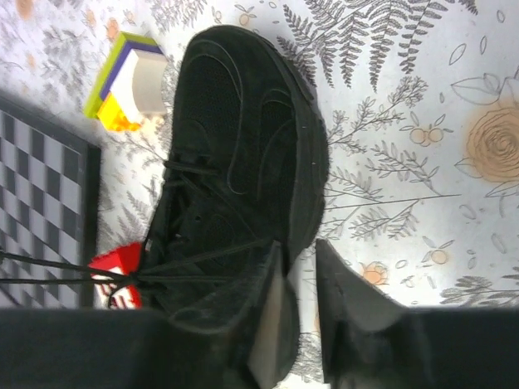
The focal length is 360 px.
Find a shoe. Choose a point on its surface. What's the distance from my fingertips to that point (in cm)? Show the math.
Where the fingertips would meet: at (297, 247), depth ≈ 14.9 cm
Shoe: at (241, 198), depth ≈ 21.3 cm
Ahead = object depth - fingertip depth = 21.3 - 14.9 = 6.4 cm
Right of the fingertips ≈ -3.4 cm
Down from the fingertips ≈ -2.1 cm
Straight-line distance = √(ahead² + right² + down²) = √(6.4² + (-3.4)² + (-2.1)²) = 7.5 cm
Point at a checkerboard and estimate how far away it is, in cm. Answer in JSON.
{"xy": [33, 163], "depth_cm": 43.5}
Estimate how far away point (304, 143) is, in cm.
22.6
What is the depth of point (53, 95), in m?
0.424
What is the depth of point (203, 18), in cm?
28.9
